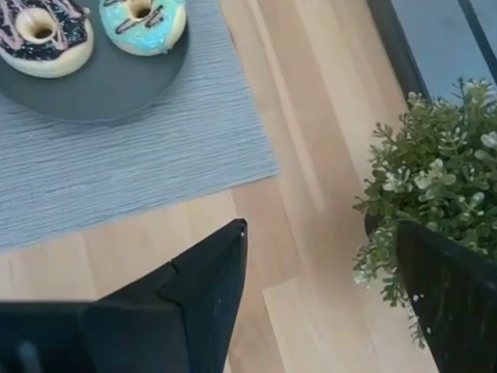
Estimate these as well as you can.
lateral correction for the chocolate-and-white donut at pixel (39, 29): left
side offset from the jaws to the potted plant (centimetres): 11 to the right
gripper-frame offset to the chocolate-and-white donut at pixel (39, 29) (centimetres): 24 to the left, 8 up, 24 forward
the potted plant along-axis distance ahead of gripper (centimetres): 9
